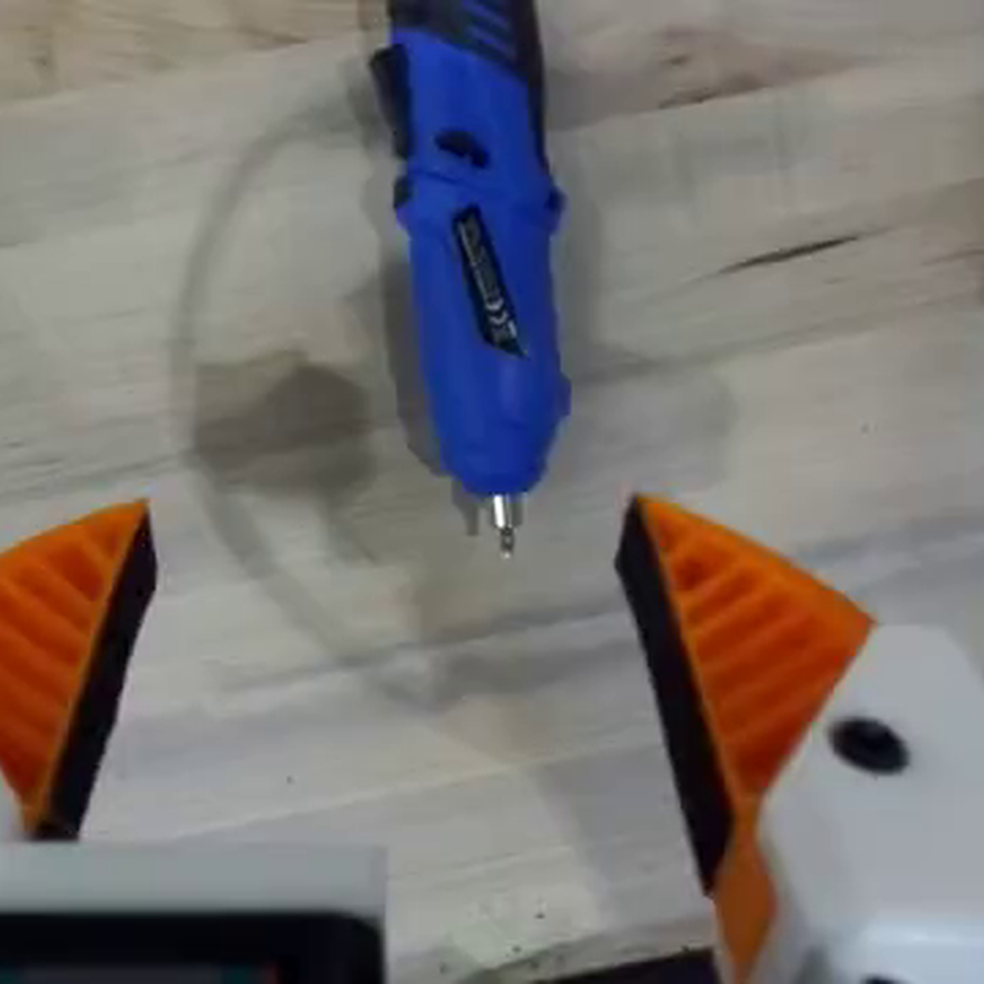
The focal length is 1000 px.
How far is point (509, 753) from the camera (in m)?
0.397
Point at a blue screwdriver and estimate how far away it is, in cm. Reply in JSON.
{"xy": [457, 69], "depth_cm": 31.0}
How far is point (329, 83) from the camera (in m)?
0.344
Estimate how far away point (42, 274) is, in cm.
35.4
